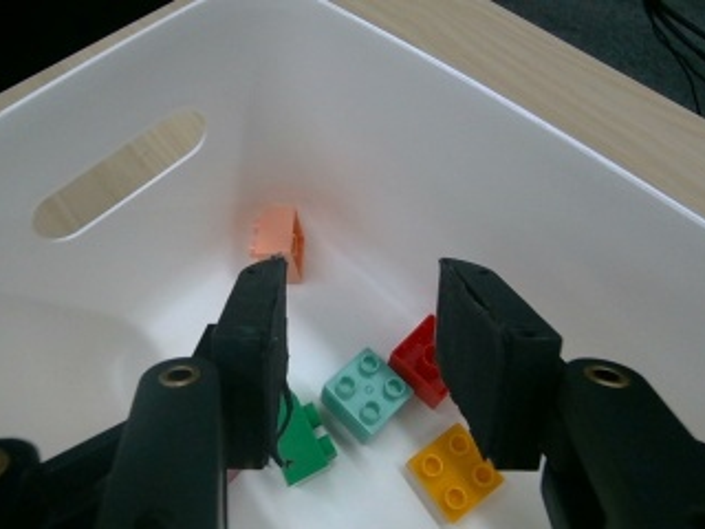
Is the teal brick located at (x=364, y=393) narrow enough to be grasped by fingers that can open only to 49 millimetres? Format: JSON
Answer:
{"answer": true}
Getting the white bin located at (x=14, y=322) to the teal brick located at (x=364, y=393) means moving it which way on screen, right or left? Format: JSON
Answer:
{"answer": "right"}
